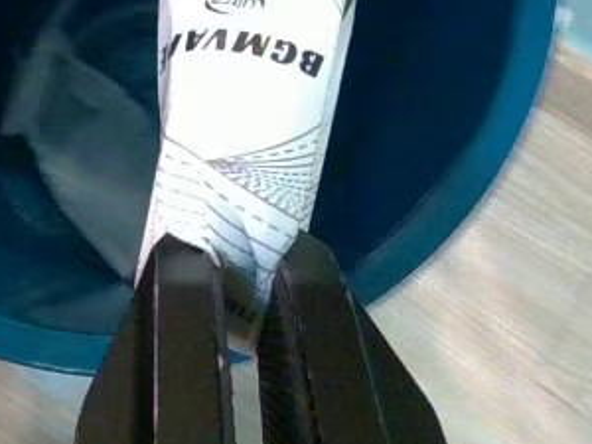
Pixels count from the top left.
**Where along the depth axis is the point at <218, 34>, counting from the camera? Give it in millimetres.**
116mm.

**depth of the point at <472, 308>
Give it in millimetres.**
594mm.

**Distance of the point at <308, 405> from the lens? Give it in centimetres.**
7.4cm.

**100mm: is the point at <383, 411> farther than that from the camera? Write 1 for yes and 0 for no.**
0

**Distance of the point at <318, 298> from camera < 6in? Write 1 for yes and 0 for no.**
1

